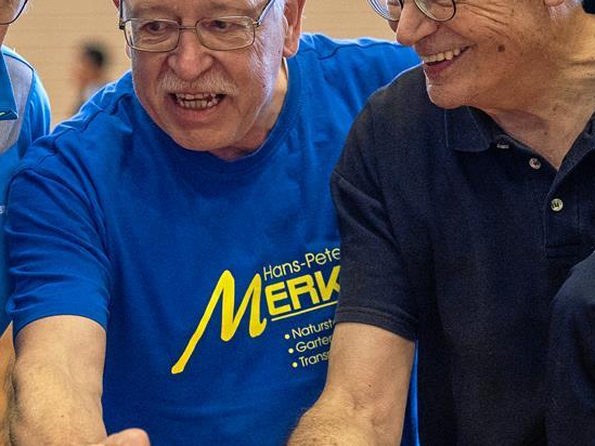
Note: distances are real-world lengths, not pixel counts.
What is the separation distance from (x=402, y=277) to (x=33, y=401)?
2.05ft

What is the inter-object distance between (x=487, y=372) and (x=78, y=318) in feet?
2.16

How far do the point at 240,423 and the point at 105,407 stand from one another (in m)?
0.26

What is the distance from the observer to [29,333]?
2134mm

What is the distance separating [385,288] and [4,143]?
29.5 inches

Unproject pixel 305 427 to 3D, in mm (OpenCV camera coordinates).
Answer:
(11, 314, 2066)

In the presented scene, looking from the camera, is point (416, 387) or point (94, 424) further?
point (416, 387)

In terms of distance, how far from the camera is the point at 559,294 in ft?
6.41

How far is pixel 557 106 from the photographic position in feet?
7.31

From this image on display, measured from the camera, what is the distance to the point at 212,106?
92.4 inches

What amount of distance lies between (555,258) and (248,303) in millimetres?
535

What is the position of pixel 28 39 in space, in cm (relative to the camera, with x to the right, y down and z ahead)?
(-198, -135, 973)

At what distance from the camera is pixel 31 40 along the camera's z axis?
31.9 feet

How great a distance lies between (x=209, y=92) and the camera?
7.61 ft

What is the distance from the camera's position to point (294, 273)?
2.35 meters

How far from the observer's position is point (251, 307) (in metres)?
2.33

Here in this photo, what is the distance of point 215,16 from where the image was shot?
232 centimetres

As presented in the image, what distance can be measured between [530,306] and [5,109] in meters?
0.97

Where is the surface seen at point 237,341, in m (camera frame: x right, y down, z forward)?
(-0.10, 0.21, 2.32)
